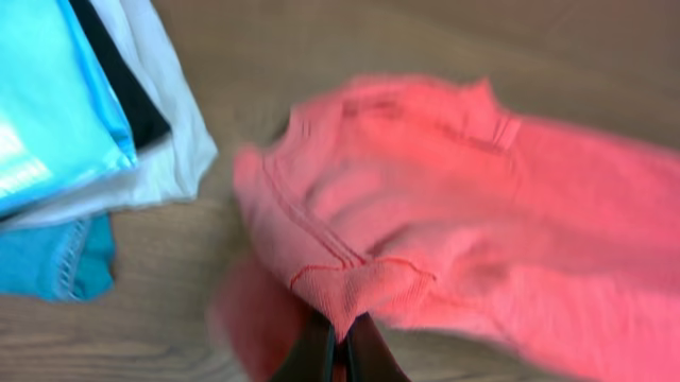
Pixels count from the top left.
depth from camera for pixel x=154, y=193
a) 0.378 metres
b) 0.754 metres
a
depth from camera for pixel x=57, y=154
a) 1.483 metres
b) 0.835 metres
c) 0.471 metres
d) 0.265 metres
d
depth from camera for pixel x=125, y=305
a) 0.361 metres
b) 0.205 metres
a
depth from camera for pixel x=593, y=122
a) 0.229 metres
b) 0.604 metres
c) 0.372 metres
b
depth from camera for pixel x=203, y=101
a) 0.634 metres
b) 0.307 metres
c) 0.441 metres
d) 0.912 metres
c
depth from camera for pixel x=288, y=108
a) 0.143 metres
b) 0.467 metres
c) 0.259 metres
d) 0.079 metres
b
